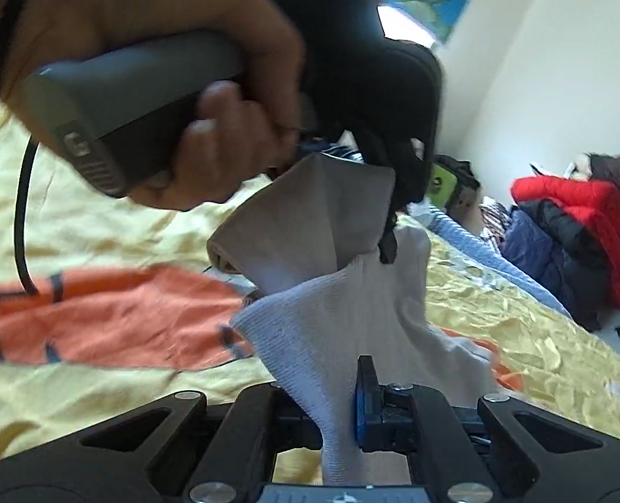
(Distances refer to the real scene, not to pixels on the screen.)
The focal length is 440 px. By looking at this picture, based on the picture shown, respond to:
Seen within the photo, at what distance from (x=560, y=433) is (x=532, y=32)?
3145 mm

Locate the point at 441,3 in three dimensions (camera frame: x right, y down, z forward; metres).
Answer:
(0.755, -1.488, 2.230)

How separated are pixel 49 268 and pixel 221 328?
4.34 inches

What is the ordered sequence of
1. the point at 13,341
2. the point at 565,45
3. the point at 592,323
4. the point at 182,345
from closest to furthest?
the point at 13,341
the point at 182,345
the point at 592,323
the point at 565,45

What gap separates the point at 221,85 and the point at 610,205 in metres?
1.575

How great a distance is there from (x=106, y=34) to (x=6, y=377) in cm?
14.1

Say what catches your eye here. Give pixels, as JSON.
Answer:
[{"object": "cable", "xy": [19, 217]}]

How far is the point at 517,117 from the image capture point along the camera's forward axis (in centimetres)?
242.8

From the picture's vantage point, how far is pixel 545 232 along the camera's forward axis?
1.396 m

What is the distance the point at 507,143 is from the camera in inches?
96.89

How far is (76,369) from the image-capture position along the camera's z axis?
17.3 cm

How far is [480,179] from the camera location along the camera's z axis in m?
2.596

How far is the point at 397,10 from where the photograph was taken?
217.3cm

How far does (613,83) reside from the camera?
1881 mm

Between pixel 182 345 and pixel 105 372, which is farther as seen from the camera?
pixel 182 345

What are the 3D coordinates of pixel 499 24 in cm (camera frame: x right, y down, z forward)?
(123.3, -152.9, 244.4)

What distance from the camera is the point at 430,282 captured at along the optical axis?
507 mm

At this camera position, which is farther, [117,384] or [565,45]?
[565,45]
